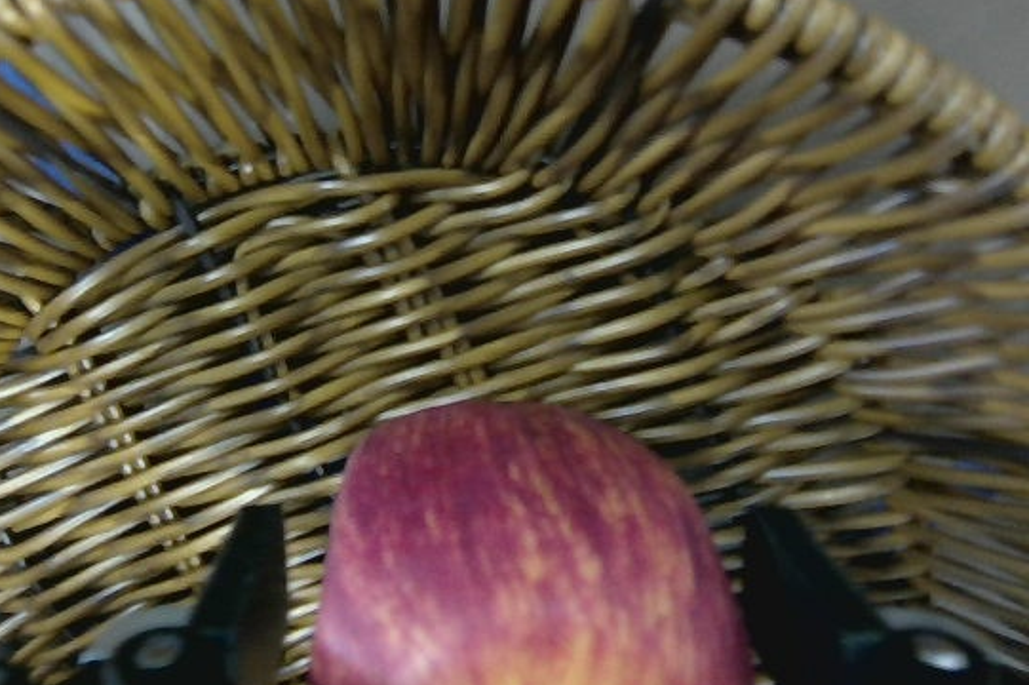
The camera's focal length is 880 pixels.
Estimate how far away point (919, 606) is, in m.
0.154
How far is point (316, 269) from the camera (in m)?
0.147
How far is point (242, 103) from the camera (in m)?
0.127
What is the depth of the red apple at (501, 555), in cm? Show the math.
Real span ≈ 4.8 cm
Opposite edges: (330, 555), (716, 555)
Apparent span = 716 − 330 = 386 px
Distance = focal length × real span ÷ apparent span = 880 × 4.8 ÷ 386 = 10.9 cm
